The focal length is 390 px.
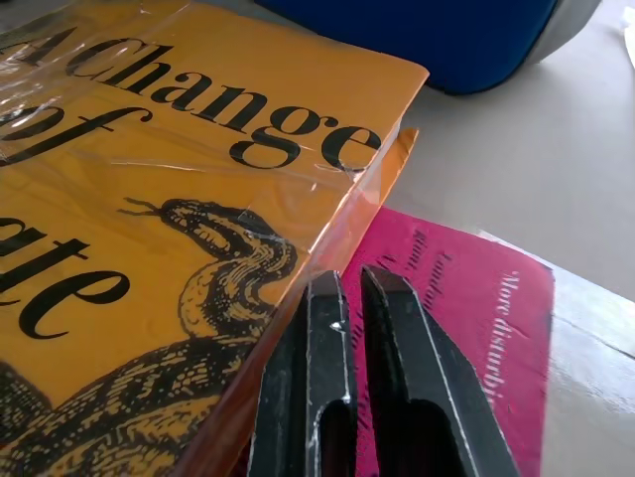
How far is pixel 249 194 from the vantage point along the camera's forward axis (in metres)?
0.113

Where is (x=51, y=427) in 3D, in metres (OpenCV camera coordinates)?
(-0.051, 0.037, 0.076)

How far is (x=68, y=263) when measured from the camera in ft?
0.328

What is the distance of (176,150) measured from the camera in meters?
0.125

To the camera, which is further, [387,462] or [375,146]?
[375,146]

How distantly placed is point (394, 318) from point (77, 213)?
93mm

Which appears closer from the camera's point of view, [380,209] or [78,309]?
[78,309]

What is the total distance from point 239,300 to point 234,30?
127 mm

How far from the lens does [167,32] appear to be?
0.164 meters

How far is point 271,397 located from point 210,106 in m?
0.108

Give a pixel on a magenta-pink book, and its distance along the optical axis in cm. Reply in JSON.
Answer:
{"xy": [466, 298], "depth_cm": 11.7}

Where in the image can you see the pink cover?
[352,282]

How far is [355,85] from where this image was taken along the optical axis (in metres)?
0.140

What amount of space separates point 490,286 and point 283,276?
0.225 ft

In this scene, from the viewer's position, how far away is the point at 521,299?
0.119 meters

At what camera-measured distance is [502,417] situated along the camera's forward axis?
0.320 feet

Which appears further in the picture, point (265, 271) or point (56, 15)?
point (56, 15)

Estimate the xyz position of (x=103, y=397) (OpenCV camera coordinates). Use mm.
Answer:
(-43, 33, 80)

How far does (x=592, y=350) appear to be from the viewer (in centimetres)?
11.5
